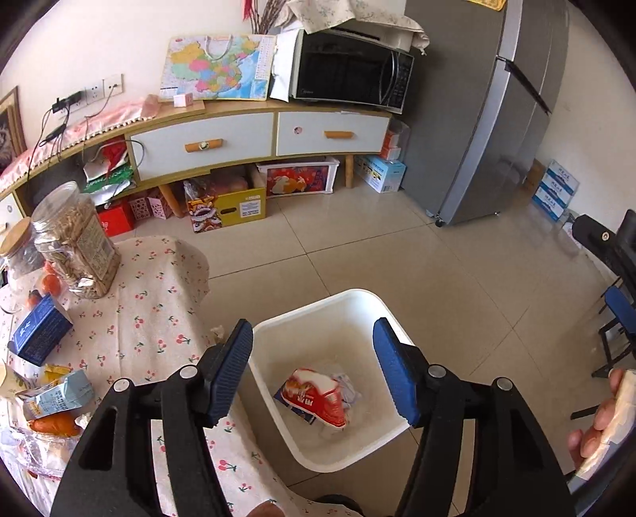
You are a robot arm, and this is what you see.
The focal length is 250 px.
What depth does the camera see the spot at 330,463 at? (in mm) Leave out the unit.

219

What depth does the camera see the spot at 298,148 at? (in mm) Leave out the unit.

822

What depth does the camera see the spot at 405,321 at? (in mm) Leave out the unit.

673

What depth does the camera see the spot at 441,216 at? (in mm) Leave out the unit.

985

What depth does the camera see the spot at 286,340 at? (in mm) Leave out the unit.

377

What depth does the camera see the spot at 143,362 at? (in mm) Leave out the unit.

214

